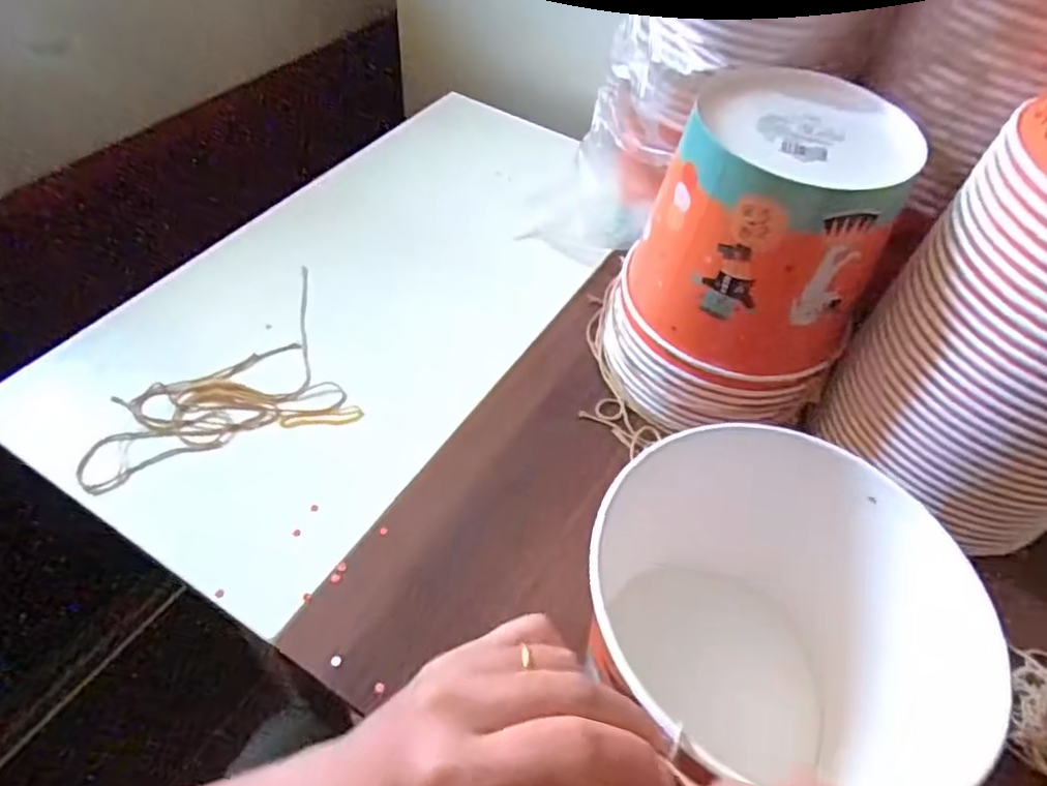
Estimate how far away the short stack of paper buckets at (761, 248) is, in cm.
46.0
